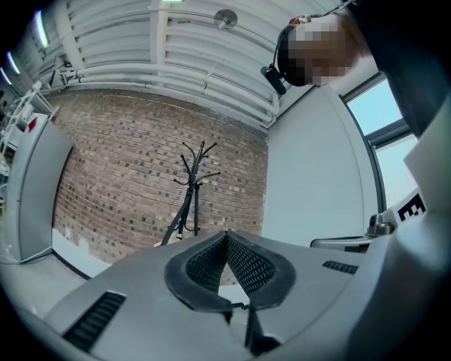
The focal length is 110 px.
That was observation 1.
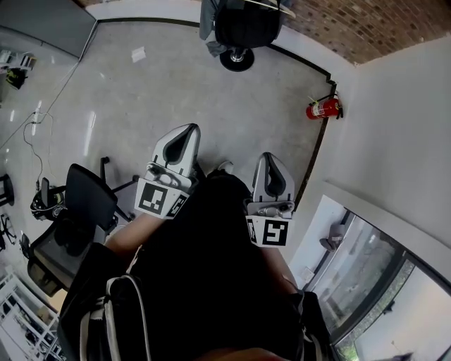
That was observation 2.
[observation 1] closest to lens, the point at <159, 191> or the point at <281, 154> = point at <159, 191>
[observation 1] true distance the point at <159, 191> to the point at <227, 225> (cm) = 80
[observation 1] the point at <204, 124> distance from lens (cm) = 128
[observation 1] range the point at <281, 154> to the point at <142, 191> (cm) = 168
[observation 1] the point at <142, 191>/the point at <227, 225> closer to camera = point at <142, 191>
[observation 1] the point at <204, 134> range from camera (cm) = 125
